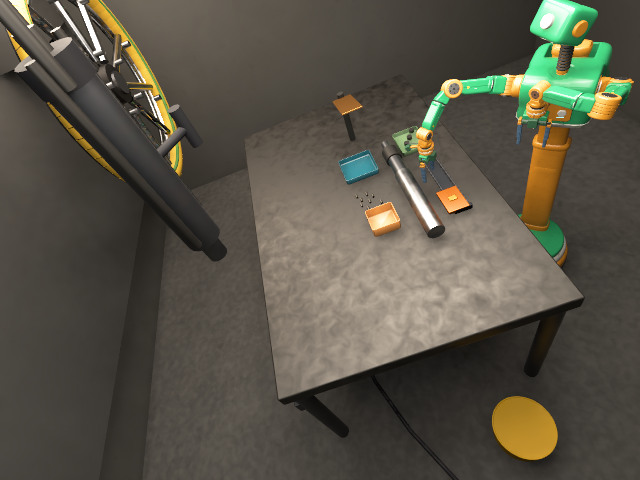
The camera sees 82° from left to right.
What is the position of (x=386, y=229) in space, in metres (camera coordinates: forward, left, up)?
(1.664, -0.299, 0.047)

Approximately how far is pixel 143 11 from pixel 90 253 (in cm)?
177.0

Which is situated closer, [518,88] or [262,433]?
[518,88]

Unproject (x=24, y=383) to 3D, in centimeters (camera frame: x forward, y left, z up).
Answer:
(162.6, 130.0, -63.1)

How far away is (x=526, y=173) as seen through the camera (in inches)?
106.87

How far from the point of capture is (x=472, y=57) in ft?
11.293

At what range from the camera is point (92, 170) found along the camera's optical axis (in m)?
2.638

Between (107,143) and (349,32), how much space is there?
250.4cm

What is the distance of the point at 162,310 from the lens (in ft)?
9.729

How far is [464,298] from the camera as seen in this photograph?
1.393m

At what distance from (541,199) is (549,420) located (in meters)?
1.100

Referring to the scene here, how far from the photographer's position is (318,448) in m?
2.016

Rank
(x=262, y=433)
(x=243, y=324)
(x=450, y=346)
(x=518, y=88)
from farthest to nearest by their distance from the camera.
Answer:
(x=243, y=324)
(x=262, y=433)
(x=518, y=88)
(x=450, y=346)

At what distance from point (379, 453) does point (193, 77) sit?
3.025 metres

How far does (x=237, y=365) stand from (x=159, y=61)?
240.1 cm

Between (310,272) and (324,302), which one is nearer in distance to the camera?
(324,302)

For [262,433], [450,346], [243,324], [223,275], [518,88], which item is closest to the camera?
[450,346]

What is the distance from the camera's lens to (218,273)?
302.8 cm

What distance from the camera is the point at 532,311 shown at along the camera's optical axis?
1.292 metres

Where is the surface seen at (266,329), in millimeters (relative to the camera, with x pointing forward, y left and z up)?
(2570, 372, -622)

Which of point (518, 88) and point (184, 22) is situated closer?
point (518, 88)

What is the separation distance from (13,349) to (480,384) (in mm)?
2254

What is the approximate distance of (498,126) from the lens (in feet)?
10.143
